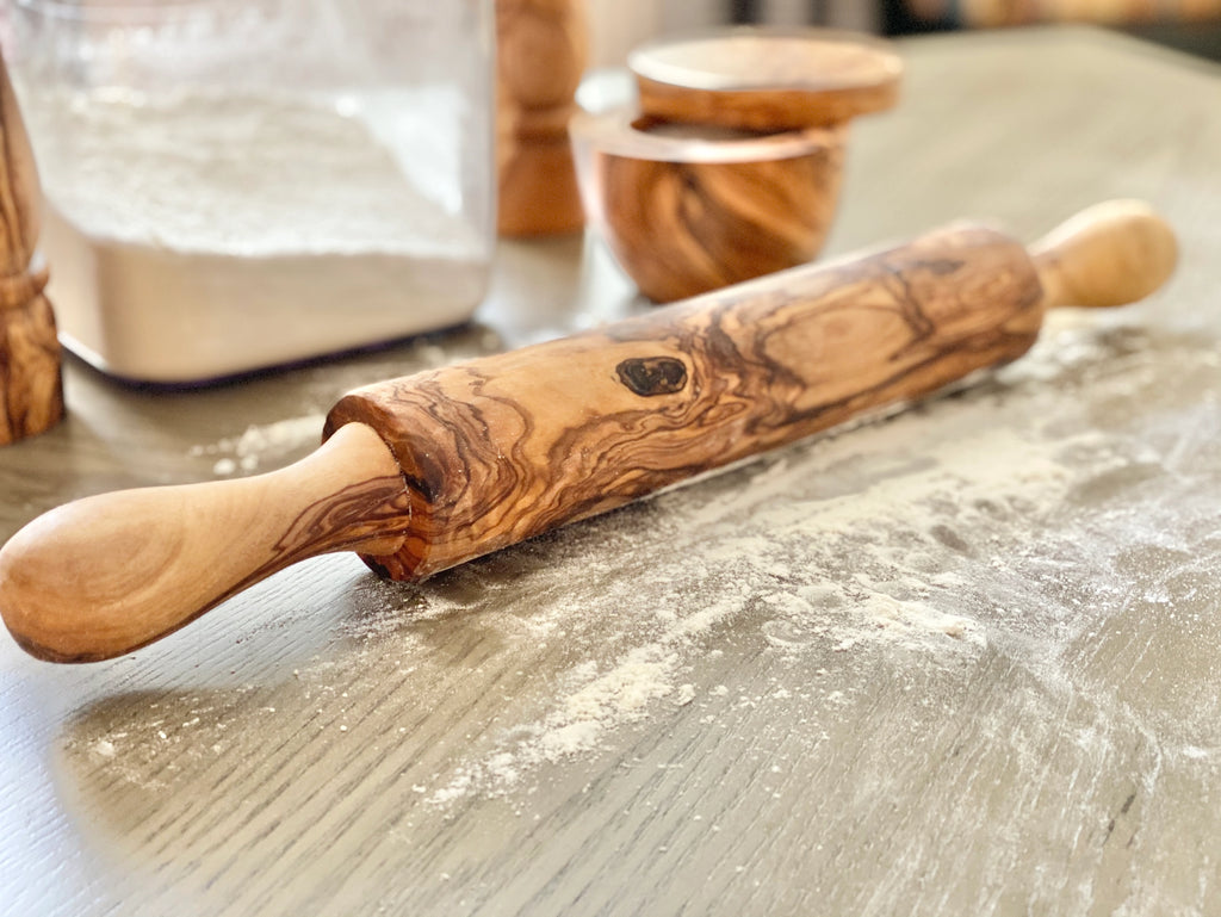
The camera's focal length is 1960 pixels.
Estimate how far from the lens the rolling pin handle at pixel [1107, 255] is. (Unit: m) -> 0.716 m
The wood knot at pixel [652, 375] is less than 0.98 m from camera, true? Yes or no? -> yes
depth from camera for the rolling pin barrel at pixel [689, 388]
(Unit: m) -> 0.596 m
